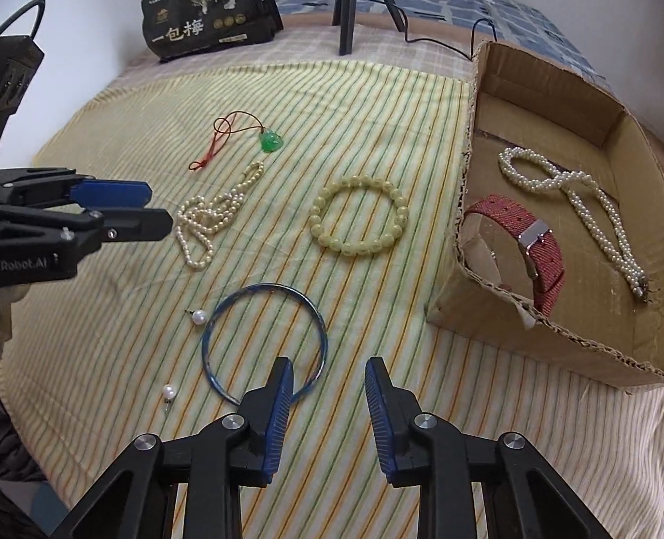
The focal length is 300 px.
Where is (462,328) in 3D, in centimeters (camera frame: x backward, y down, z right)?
(-13.2, 2.8, 6.3)

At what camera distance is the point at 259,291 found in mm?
163

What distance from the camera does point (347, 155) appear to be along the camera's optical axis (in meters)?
0.20

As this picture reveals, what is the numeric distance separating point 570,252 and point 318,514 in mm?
214

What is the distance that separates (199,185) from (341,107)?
135 millimetres

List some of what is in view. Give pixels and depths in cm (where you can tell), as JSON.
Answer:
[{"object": "cardboard box", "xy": [529, 340], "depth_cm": 10.5}, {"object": "thin blue bangle", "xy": [258, 288]}, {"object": "tangled pearl necklace", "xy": [205, 219]}, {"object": "cream bead bracelet", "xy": [317, 219]}, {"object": "green pendant", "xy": [271, 142], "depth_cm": 21.6}, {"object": "red strap watch", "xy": [545, 253], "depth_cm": 9.1}]

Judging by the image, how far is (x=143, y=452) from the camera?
0.181 feet

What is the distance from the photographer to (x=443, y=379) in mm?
133

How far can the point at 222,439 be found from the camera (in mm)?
66

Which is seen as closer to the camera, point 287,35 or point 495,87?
point 495,87

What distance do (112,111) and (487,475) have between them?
536mm

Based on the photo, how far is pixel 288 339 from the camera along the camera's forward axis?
0.491 feet

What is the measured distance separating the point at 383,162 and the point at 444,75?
0.17 m

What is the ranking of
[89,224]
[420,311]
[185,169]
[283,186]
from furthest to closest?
[185,169] → [283,186] → [420,311] → [89,224]

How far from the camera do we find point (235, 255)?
0.572ft

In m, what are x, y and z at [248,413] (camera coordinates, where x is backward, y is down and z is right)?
(-0.079, 0.043, -0.025)

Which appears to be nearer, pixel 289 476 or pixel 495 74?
pixel 289 476

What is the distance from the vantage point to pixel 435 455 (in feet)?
0.20
